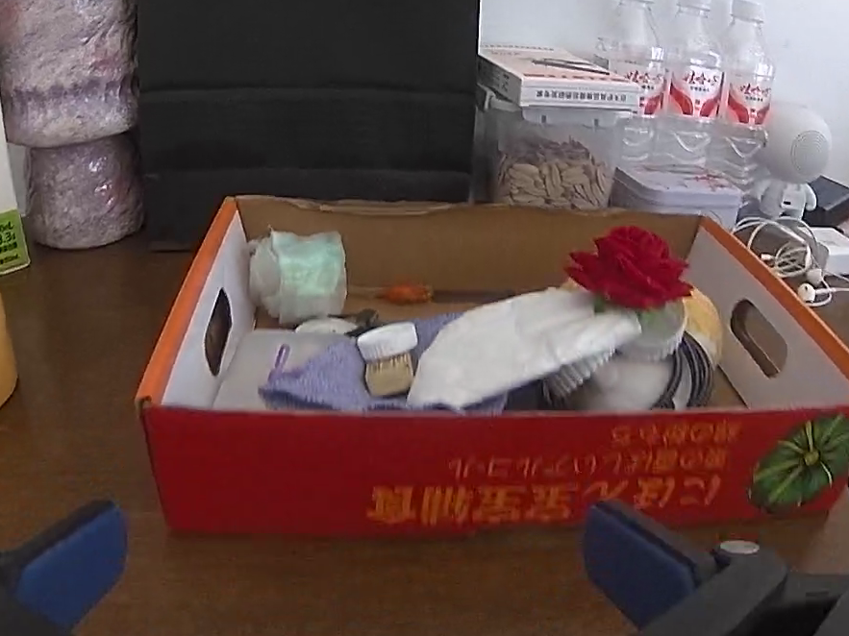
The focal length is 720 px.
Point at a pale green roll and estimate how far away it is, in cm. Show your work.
Location: (301, 264)
Endpoints: (248, 278), (346, 278)
Size in the image = 346 - 248 = 98 px
Real size ≈ 6.1 cm
Distance from the camera = focal length * real size / size in the image = 720 * 6.1 / 98 = 44.8 cm
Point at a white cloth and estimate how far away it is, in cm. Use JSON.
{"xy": [502, 353], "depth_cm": 32.0}
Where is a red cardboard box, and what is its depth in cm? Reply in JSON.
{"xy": [455, 470], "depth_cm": 27.3}
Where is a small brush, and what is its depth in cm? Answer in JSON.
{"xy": [388, 356], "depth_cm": 34.1}
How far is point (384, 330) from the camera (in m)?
0.350
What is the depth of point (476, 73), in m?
0.507
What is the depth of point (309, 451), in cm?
26.8
